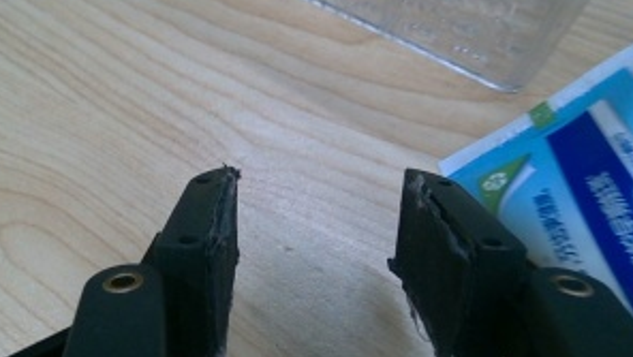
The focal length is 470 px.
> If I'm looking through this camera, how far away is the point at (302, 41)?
approx. 16.8 cm
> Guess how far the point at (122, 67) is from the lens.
approx. 15.9 cm
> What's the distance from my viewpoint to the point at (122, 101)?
approx. 15.1 cm
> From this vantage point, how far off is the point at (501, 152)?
approx. 12.5 cm
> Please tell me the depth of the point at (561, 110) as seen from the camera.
approx. 11.8 cm
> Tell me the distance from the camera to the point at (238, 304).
approx. 11.6 cm
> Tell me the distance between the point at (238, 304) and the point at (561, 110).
approx. 9.3 cm
